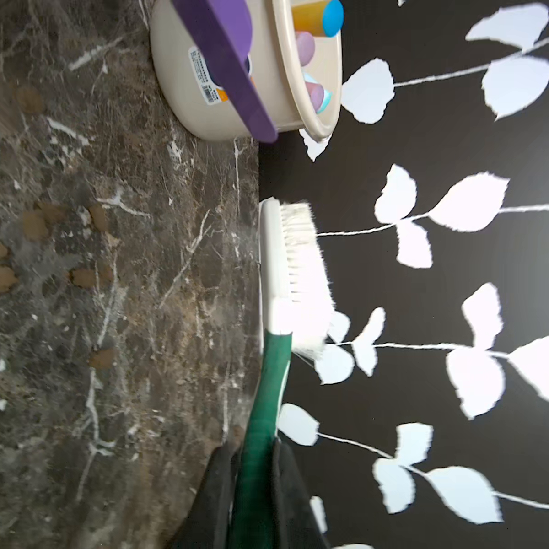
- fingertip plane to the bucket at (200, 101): 13 in
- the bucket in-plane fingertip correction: left 2 in, up 4 in
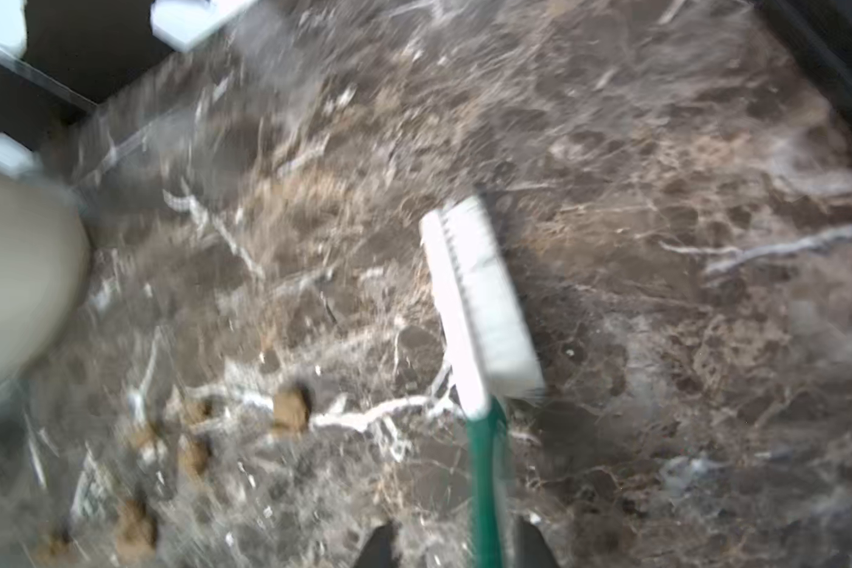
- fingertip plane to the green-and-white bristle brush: 3 in
